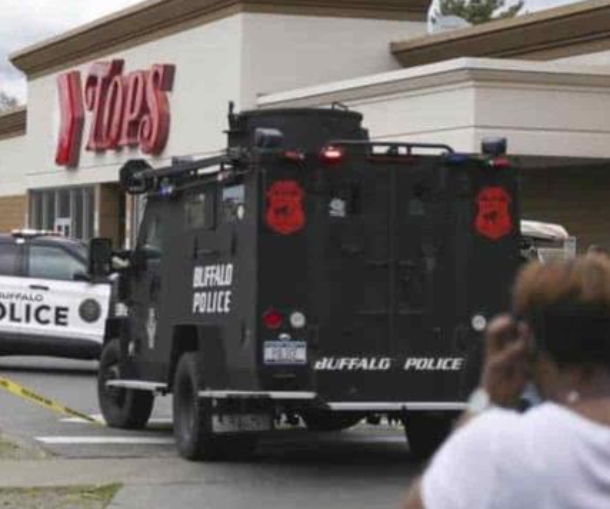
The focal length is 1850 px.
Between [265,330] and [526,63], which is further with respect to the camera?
[526,63]

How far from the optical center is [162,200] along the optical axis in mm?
16062

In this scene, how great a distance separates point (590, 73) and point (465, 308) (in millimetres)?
16177

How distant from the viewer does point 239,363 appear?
13973 mm

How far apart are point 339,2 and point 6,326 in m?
14.9

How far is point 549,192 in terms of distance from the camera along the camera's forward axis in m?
32.7

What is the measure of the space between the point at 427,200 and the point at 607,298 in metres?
10.7

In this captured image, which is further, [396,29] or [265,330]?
[396,29]

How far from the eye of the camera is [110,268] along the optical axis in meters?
17.0

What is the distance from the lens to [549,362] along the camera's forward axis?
138 inches

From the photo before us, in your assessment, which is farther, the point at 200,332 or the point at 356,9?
the point at 356,9

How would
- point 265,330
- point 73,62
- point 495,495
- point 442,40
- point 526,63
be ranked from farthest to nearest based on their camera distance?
point 73,62
point 442,40
point 526,63
point 265,330
point 495,495

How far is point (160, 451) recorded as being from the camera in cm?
1602

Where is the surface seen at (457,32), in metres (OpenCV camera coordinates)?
(2.85, -4.15, 34.54)

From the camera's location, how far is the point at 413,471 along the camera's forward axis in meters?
15.2

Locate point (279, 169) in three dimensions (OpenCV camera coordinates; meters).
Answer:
(-0.19, -0.63, 13.74)

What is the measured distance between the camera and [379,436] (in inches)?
706

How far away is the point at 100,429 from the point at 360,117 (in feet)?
14.8

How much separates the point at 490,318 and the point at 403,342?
810 mm

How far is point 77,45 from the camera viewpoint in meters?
47.4

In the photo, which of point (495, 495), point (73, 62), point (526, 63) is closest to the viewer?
point (495, 495)

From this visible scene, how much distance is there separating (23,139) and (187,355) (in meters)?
40.9

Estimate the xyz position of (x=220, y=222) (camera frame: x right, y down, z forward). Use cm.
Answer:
(-66, -25, 1451)
